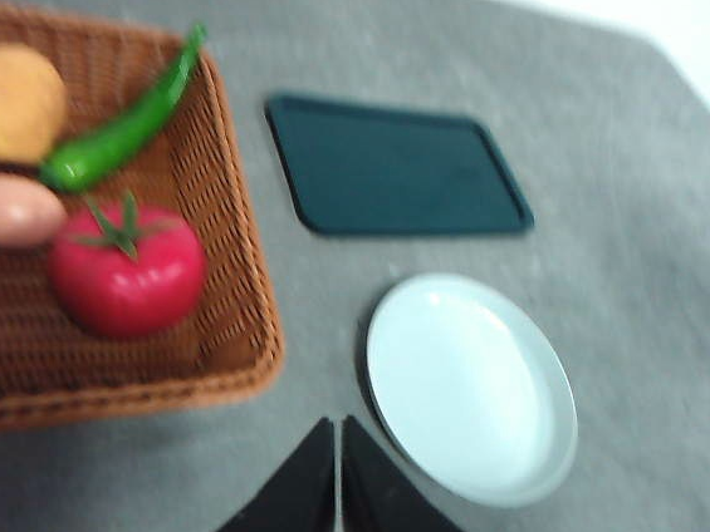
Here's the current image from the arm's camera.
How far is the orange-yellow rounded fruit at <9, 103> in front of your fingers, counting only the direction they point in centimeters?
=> 25.0 cm.
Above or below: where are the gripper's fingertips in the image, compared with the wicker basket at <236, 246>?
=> Below.
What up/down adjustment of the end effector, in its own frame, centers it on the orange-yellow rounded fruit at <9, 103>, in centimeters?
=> 6.0 cm up.
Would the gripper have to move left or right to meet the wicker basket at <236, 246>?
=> Left.
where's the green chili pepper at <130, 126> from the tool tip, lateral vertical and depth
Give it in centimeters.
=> 14.4 cm to the left; 4.3 cm up; 30.5 cm forward.
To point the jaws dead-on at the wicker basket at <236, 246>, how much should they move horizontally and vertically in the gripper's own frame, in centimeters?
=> 6.5 cm to the left; 2.5 cm down.
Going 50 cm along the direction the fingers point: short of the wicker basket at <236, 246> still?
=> No.
